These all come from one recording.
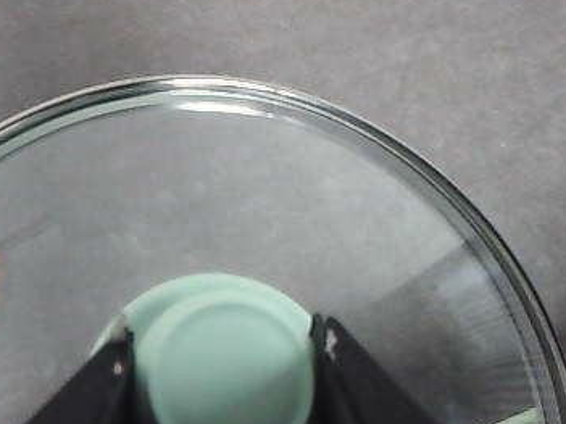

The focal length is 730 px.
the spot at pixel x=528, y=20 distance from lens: 18.3 inches
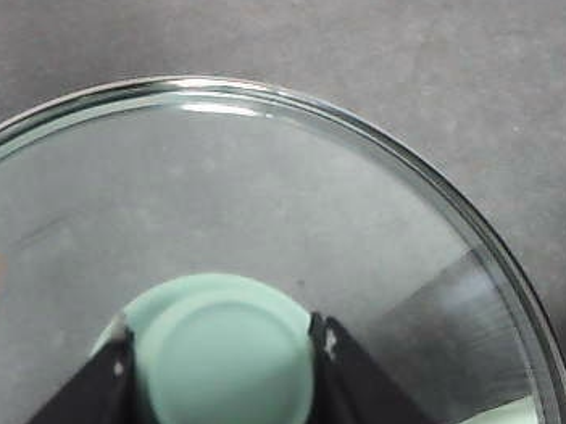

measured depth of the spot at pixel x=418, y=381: 7.1 inches
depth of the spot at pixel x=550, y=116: 17.0 inches
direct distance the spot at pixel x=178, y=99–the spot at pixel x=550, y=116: 12.1 inches
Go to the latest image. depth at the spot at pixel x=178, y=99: 7.2 inches
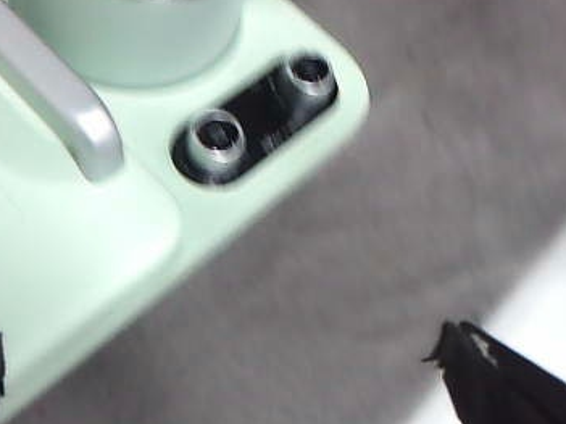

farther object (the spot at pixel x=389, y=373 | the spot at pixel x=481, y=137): the spot at pixel x=481, y=137
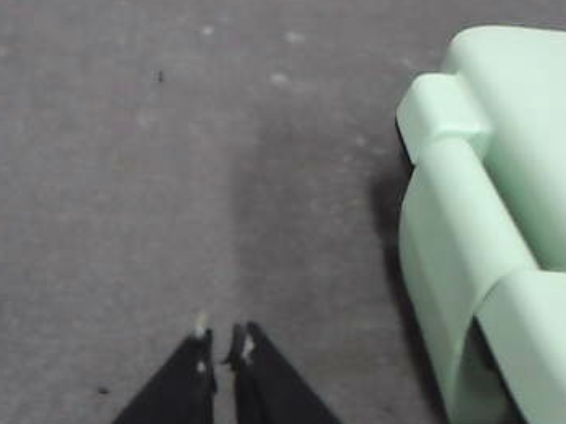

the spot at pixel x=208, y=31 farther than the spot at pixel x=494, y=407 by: 10.5 inches
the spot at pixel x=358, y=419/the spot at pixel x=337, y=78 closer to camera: the spot at pixel x=358, y=419
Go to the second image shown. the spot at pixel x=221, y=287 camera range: 4.5 inches
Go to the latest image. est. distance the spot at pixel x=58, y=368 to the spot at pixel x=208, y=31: 12.5 inches
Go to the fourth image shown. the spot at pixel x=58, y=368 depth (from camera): 10.1 inches
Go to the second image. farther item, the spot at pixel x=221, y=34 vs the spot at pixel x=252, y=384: the spot at pixel x=221, y=34
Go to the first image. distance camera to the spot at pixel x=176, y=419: 4.1 inches
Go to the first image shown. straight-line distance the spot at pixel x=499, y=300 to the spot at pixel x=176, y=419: 3.8 inches
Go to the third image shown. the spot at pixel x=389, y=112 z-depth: 22.3 inches
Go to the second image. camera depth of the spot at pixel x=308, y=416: 4.2 inches
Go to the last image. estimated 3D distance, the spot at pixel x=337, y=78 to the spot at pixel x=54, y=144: 7.7 inches
